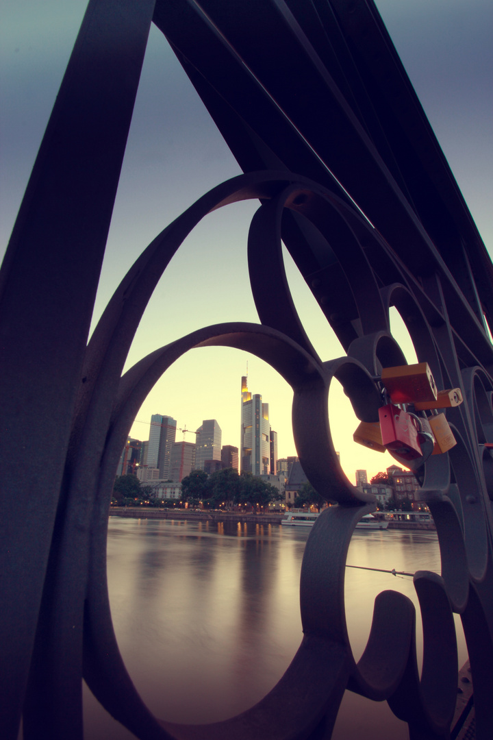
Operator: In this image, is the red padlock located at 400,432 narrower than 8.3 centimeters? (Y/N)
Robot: Y
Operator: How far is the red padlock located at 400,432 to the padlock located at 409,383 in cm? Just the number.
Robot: 4.1
